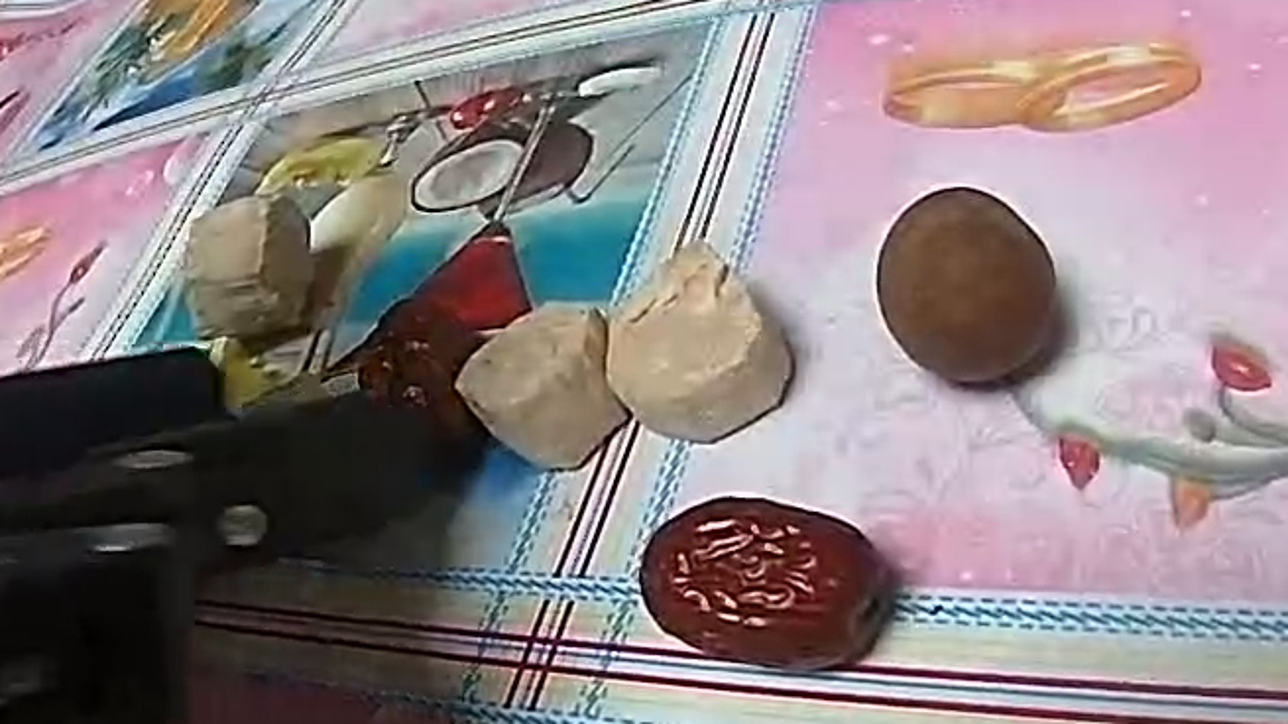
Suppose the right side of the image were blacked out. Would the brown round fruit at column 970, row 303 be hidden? yes
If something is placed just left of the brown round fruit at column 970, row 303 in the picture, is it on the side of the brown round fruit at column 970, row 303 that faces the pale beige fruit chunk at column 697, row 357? yes
